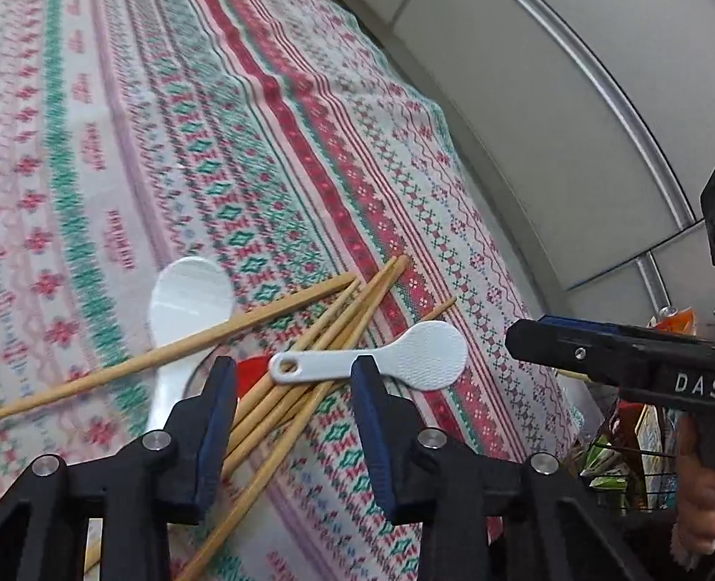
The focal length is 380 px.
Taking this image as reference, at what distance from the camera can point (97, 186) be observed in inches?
7.30

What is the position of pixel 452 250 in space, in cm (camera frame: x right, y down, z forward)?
(7.4, -2.9, 28.7)

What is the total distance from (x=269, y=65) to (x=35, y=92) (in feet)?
0.65

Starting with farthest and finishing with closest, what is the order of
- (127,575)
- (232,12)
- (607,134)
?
(607,134), (232,12), (127,575)

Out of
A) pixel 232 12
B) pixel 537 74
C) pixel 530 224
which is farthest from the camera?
pixel 530 224

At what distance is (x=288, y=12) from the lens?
317mm

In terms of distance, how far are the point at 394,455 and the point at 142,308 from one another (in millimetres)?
161

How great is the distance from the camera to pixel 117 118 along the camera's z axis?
0.657 feet

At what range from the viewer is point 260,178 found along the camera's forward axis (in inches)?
9.22

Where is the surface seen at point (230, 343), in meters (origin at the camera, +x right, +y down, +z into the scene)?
(-0.068, 0.029, 0.198)

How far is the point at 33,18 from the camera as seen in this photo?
192mm

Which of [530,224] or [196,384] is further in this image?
[530,224]

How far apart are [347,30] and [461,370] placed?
1.150 feet

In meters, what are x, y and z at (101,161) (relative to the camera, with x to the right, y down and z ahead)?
(-0.159, -0.081, 0.190)

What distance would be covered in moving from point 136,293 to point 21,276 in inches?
2.88

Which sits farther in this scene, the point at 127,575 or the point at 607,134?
the point at 607,134

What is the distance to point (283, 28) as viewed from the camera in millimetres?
300

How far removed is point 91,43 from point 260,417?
327 mm

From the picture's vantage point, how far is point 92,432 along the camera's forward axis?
0.15 m

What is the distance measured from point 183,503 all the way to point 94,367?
0.457 ft

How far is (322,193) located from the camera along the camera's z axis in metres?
0.25

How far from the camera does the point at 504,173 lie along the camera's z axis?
0.74 meters

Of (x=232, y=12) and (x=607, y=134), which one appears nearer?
(x=232, y=12)
